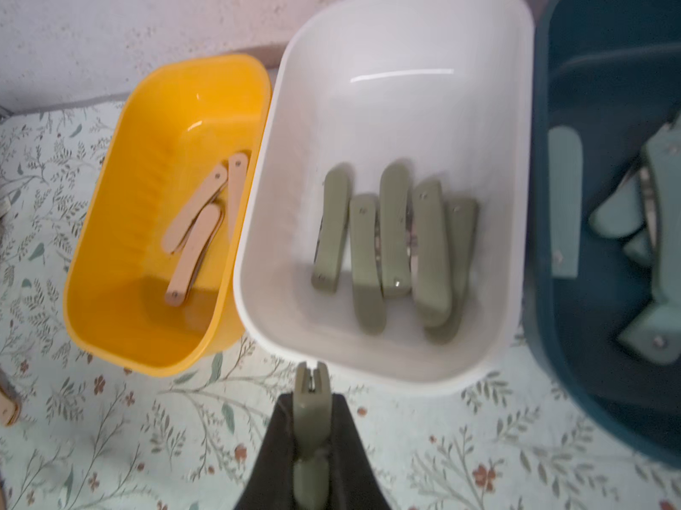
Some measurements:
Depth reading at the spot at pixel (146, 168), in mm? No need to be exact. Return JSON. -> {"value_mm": 277}
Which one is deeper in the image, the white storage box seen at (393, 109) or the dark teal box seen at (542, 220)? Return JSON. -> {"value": "white storage box"}
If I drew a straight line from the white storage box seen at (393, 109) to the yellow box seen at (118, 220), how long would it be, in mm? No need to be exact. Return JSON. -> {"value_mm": 277}
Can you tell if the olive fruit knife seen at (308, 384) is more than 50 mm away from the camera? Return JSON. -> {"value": true}
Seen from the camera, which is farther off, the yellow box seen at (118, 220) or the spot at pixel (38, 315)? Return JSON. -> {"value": "spot at pixel (38, 315)"}
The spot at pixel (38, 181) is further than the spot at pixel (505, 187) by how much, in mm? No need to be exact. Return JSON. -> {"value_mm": 197}
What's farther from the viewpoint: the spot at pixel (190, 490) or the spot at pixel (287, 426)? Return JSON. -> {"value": "spot at pixel (190, 490)"}
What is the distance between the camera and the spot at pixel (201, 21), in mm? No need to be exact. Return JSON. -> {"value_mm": 290}
